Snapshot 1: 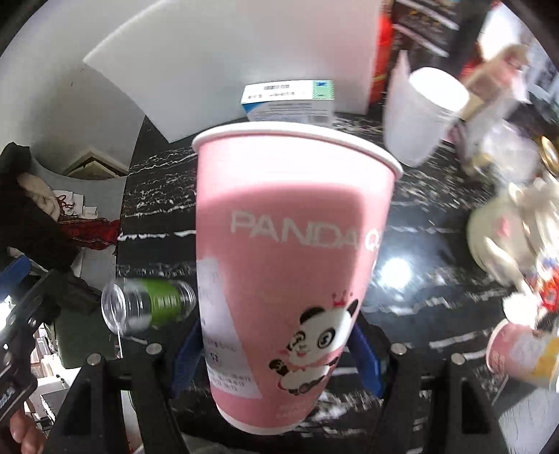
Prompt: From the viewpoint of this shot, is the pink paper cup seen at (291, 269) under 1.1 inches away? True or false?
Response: false

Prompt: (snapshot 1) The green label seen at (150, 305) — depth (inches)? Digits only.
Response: 7.7

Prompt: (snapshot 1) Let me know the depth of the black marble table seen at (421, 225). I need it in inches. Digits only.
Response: 9.9

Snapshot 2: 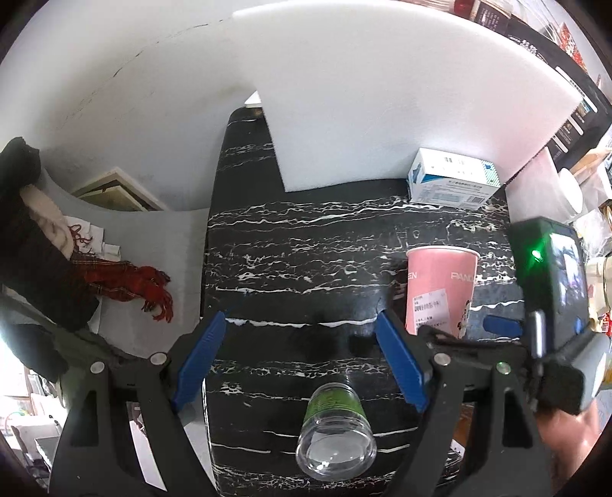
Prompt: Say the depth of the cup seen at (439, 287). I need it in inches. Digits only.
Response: 7.8

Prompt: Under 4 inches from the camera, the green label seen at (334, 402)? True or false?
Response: false

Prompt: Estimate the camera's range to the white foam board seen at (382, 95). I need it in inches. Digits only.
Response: 7.0

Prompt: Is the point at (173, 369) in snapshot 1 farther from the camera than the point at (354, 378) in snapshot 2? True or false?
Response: false

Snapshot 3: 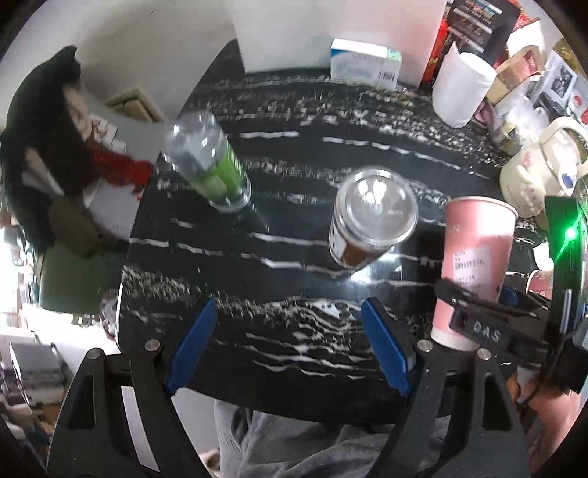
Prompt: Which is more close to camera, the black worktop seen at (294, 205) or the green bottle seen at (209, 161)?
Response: green bottle

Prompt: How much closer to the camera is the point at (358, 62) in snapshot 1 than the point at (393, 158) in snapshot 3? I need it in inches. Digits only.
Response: 3.0

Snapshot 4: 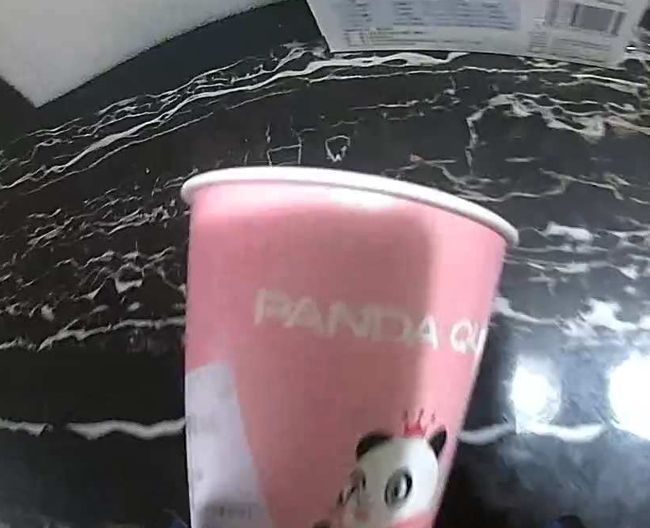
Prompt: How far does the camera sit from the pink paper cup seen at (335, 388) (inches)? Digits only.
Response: 3.6

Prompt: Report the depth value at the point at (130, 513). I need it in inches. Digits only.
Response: 7.1

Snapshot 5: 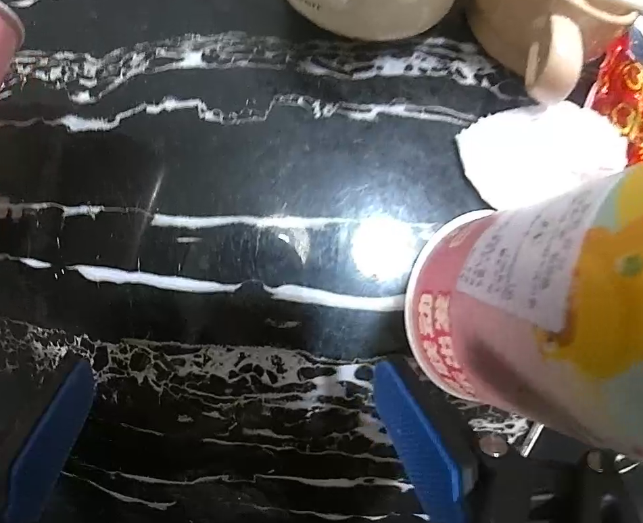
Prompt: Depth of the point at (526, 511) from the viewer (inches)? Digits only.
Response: 2.4

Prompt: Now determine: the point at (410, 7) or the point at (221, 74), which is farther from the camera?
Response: point at (221, 74)

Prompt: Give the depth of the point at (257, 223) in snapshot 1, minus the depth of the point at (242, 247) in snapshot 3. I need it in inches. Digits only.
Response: -8.2

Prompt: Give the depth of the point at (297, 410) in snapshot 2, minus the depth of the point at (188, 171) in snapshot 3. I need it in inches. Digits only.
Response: 2.0

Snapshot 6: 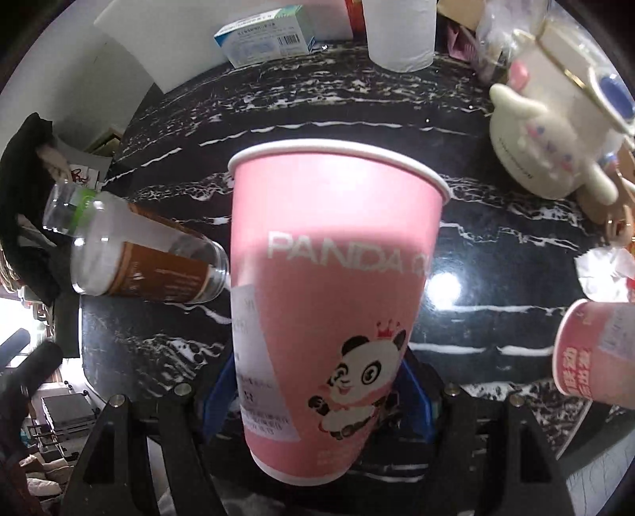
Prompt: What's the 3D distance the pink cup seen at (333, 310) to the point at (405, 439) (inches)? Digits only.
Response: 6.0

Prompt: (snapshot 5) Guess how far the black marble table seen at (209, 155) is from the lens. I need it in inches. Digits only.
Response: 7.4

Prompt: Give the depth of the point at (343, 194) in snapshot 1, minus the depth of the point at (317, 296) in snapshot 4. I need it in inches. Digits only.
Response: -1.1

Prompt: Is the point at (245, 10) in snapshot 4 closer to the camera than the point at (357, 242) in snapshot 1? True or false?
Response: false

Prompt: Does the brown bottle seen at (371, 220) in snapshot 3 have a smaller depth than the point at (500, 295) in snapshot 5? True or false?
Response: false

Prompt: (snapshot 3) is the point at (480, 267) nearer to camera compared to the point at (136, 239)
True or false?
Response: true

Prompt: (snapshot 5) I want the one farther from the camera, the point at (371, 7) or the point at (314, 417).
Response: point at (314, 417)

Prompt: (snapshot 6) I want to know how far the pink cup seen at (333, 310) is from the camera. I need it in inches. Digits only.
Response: 2.6

